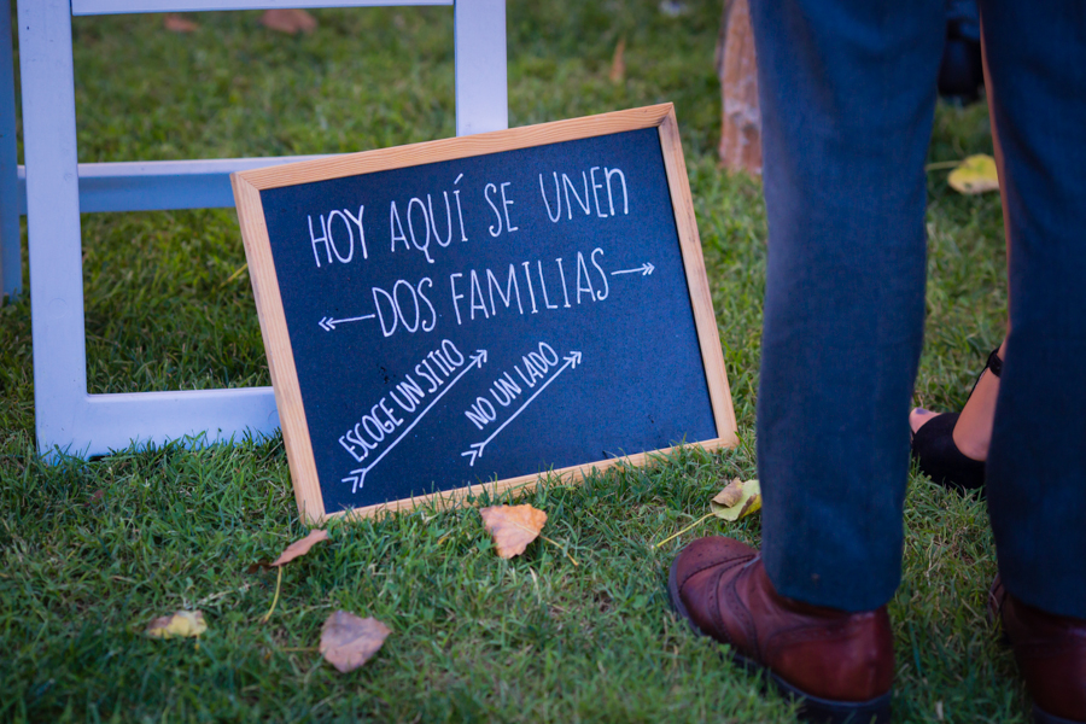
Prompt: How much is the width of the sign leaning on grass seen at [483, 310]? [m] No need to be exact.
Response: Close to 0.60 meters.

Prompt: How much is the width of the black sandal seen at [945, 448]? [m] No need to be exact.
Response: Close to 0.10 meters.

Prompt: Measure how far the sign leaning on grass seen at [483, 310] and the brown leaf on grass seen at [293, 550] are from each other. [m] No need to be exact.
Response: Approximately 0.41 meters.

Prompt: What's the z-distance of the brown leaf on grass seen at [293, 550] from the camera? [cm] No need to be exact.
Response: Its depth is about 151 centimeters.

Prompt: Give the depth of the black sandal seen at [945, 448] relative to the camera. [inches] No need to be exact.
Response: Its depth is about 68 inches.

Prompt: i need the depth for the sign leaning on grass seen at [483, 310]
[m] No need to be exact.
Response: The camera is 1.69 meters from the sign leaning on grass seen at [483, 310].

